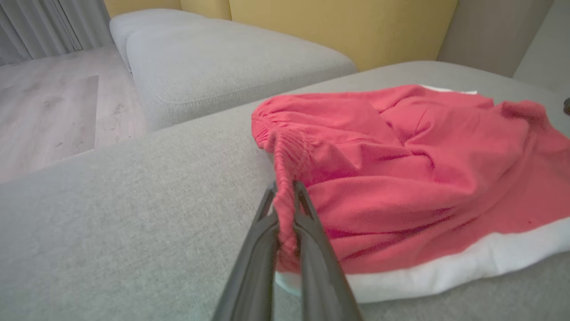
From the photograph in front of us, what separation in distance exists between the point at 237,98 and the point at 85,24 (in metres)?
3.229

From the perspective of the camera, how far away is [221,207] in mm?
156

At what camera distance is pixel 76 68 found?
1.822 metres

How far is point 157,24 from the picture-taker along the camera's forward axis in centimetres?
101.8

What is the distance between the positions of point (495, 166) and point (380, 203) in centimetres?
9.3

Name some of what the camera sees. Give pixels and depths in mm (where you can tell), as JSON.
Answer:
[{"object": "yellow wall", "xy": [338, 26], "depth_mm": 689}, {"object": "red fabric", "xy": [400, 178]}]

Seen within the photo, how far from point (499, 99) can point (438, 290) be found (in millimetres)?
340

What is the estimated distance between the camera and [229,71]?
48.6 cm

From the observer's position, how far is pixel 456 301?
11.0 centimetres

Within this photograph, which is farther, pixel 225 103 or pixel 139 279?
pixel 225 103

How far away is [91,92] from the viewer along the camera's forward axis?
1362 millimetres

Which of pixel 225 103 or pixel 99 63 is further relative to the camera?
pixel 99 63

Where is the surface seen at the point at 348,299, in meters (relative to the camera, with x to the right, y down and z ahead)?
(0.016, 0.033, 0.055)

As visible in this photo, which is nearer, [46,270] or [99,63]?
[46,270]

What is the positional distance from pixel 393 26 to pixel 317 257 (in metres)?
0.714

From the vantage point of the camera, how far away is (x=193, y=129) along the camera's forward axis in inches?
10.11

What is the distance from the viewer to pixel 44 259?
129 mm

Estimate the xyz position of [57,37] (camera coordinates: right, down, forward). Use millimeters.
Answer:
(-2527, -1484, 2227)
